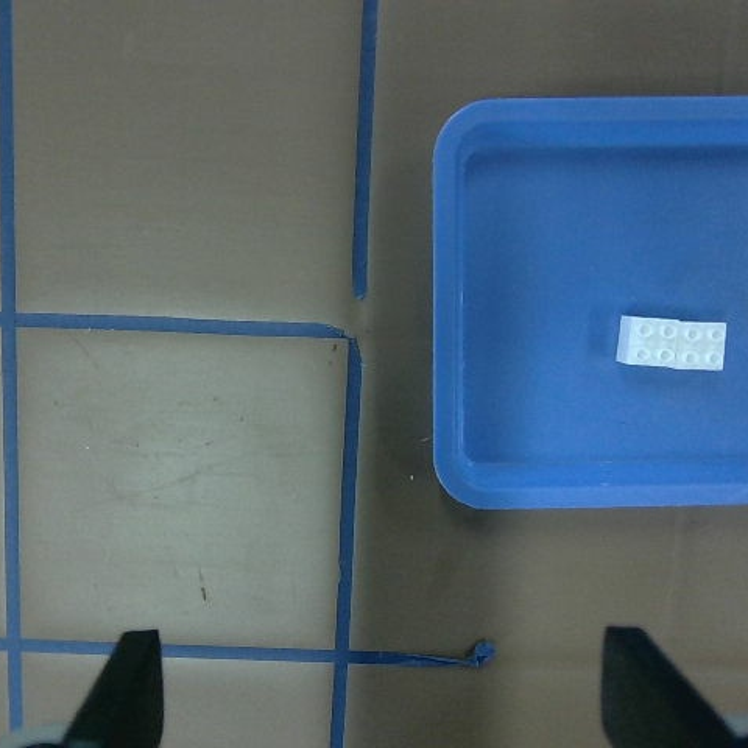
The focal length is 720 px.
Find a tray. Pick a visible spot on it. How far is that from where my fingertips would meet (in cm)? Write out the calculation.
Where the fingertips would meet: pixel (385, 636), depth ≈ 16.0 cm
Tray: pixel (586, 211), depth ≈ 49.2 cm
Forward = object depth − fingertip depth = 49.2 − 16.0 = 33.2 cm
Right of the fingertips ≈ 16.2 cm
Down from the fingertips ≈ -17.0 cm
Total distance = √(forward² + right² + down²) = √(33.2² + 16.2² + (-17.0)²) = 40.7 cm
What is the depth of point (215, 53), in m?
0.48
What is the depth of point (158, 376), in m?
0.51
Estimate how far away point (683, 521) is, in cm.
52.1
